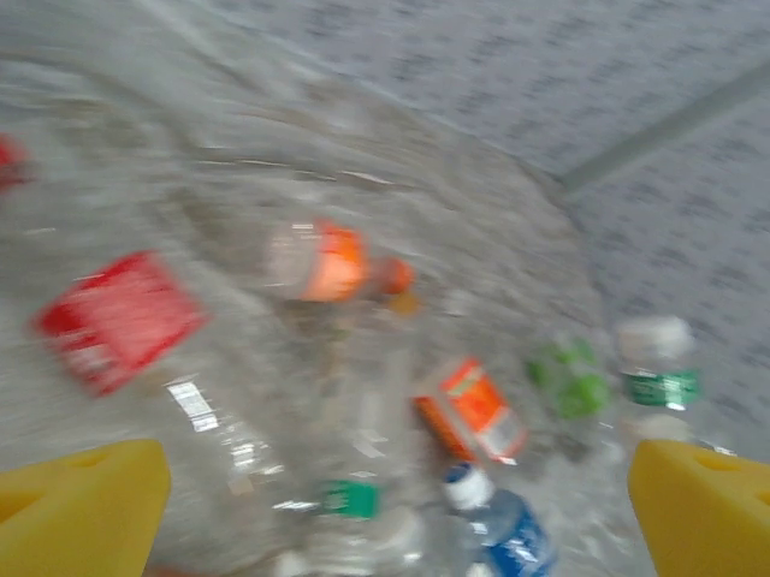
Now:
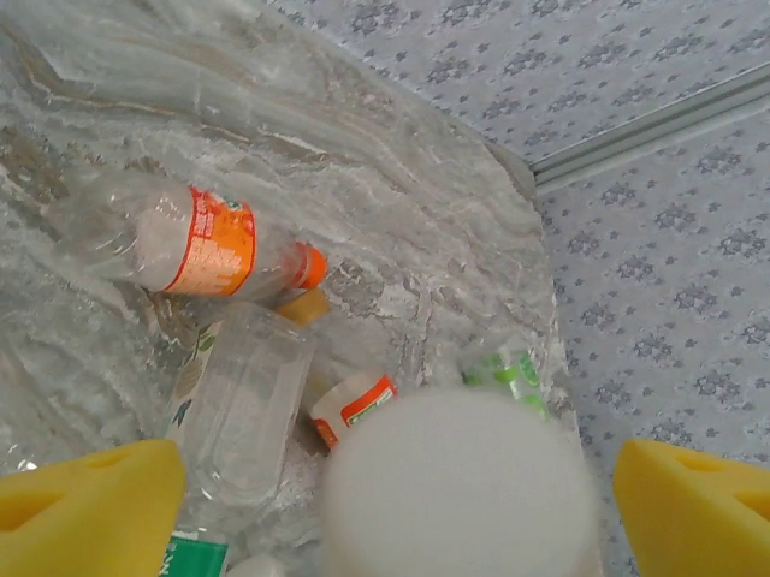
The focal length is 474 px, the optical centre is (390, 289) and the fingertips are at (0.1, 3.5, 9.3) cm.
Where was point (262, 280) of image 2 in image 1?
[368, 288]
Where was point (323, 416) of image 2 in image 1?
[427, 393]
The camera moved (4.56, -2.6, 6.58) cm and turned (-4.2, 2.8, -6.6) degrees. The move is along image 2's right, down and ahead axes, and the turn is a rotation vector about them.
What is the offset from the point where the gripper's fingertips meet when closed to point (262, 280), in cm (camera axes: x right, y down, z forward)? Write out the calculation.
Match in image 1: (368, 288)
Lens distortion: small
Without the rotation = (368, 288) rotated by (4.2, -2.8, 6.6) degrees = (347, 249)
Shift in x = 347 - 262 = 85 px
Pixels from centre = 347 - 390 = -43 px
Depth = (focal length * move right - pixels from centre * move ahead) / shift = (474 * 4.56 - (-43) * 6.58) / 85 = (2161.44 - (-282.94)) / 85 = 2444.38 / 85 = 28.8 cm
Right of the camera = (x - centre x) * depth / focal length = (262 - 390) * 28.8 / 474 = -7.8 cm
Down from the camera = (y - centre y) * depth / focal length = (280 - 289) * 28.8 / 474 = -0.5 cm
From the fingertips = (right, down, depth) - fingertips = (-7.8, -0.5, 28.8) - (0.1, 3.5, 9.3) = (-7.9, -4.0, 19.5) cm
Is that point where the fingertips would close? no
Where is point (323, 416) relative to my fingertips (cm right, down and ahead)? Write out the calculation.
Match in image 1: (427, 393)
Lens distortion: small
Without the rotation = (427, 393) rotated by (4.2, -2.8, 6.6) degrees = (393, 359)
Shift in x = 393 - 323 = 70 px
Pixels from centre = 393 - 390 = 3 px
Depth = (focal length * move right - pixels from centre * move ahead) / shift = (474 * 4.56 - 3 * 6.58) / 70 = (2161.44 - 19.74) / 70 = 2141.7 / 70 = 30.6 cm
Right of the camera = (x - centre x) * depth / focal length = (323 - 390) * 30.6 / 474 = -4.3 cm
Down from the camera = (y - centre y) * depth / focal length = (416 - 289) * 30.6 / 474 = 8.2 cm
From the fingertips = (right, down, depth) - fingertips = (-4.3, 8.2, 30.6) - (0.1, 3.5, 9.3) = (-4.4, 4.7, 21.3) cm
Is that point where the fingertips would close? no
